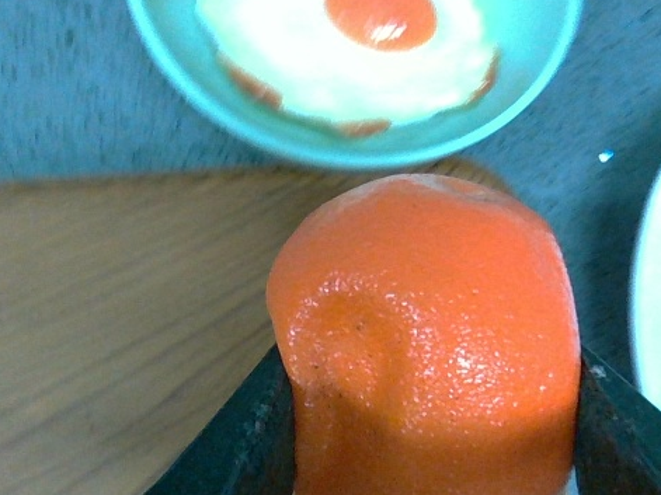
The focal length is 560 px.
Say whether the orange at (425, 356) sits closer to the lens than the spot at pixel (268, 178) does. Yep.
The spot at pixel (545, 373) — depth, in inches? 3.3 in.
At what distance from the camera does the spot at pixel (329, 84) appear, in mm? 177 mm.
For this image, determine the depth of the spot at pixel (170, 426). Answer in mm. 169 mm.
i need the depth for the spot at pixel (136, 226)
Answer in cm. 18.2 cm.
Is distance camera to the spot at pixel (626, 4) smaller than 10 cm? Nope.
